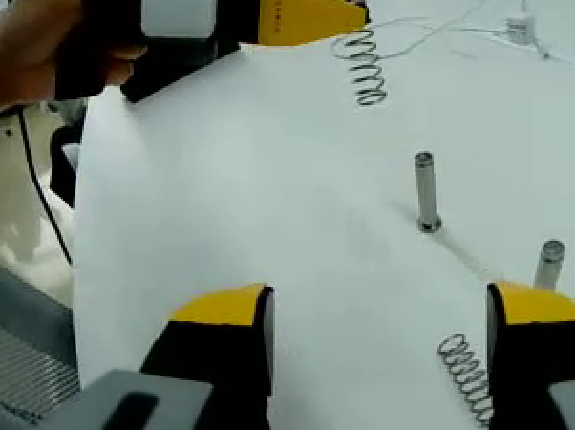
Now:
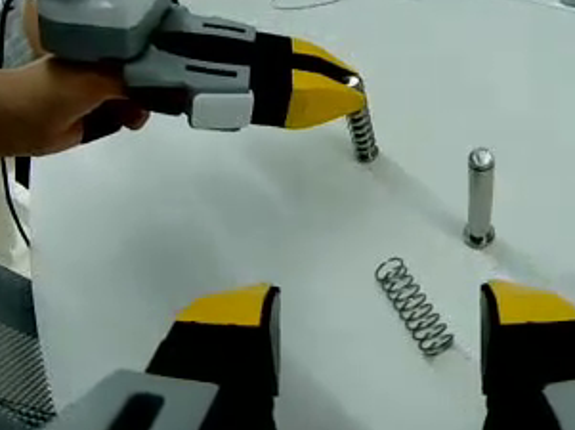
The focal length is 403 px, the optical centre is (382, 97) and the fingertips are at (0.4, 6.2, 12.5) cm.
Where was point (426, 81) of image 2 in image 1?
[490, 151]
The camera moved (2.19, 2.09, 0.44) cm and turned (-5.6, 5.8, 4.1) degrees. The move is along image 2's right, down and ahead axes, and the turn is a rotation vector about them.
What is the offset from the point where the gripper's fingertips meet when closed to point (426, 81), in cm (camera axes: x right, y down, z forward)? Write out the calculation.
Same point in image 1: (490, 151)
Lens distortion: too large to triangulate
Depth by eye ≈ 33.9 cm
Right of the camera = (x − centre x) × depth ÷ focal length = (426 − 382) × 33.9 ÷ 403 = 3.7 cm
Down from the camera = (y − centre y) × depth ÷ focal length = (81 − 97) × 33.9 ÷ 403 = -1.3 cm
From the fingertips = (right, down, depth) − fingertips = (3.7, -1.3, 33.9) − (0.4, 6.2, 12.5) = (3.3, -7.5, 21.4) cm
Is that point where the fingertips would close? no
